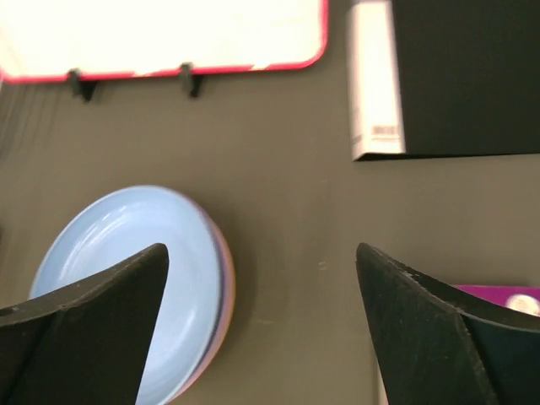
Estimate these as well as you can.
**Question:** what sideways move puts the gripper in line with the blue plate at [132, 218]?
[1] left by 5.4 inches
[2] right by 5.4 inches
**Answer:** [1]

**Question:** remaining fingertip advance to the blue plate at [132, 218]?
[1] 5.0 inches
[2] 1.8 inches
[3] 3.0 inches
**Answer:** [1]

